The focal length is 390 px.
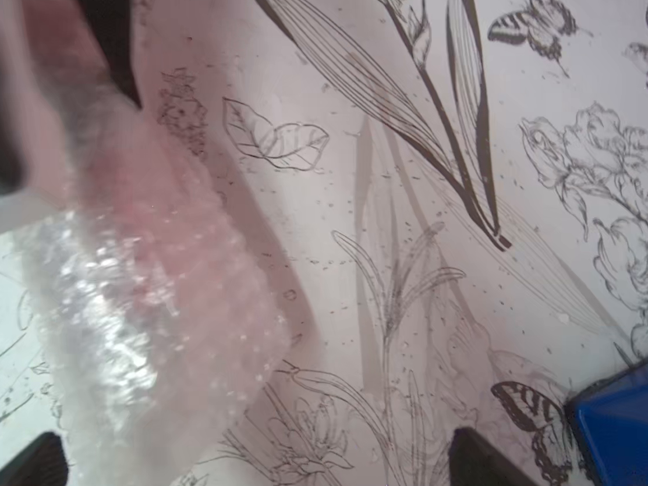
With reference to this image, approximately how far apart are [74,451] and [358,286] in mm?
158

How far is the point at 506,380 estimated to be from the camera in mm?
250

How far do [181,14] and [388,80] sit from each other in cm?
13.6

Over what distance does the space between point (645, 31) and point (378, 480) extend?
387mm

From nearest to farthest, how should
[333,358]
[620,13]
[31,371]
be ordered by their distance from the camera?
[31,371], [333,358], [620,13]

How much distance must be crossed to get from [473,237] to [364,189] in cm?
7.4

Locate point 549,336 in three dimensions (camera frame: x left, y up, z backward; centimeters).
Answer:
(-13.2, -5.2, -26.7)

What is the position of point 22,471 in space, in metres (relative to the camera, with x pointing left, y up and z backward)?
(0.062, -0.044, -0.072)

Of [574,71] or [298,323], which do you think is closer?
[298,323]

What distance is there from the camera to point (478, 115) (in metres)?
0.285

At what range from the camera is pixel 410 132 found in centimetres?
26.3

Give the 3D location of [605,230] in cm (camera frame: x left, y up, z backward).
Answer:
(-18.4, 0.8, -30.2)

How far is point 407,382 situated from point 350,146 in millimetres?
130

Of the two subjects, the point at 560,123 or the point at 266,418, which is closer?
the point at 266,418

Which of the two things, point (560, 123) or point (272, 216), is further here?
point (560, 123)

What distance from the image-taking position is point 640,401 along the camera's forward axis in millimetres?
240

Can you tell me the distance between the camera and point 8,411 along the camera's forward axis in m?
0.155

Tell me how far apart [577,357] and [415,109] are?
0.564 feet

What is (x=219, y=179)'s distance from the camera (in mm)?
211

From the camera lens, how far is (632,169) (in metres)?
0.323

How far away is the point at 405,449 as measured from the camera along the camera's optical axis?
21.9cm

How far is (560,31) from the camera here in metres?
0.331

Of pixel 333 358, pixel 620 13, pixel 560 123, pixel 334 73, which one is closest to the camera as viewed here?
pixel 333 358
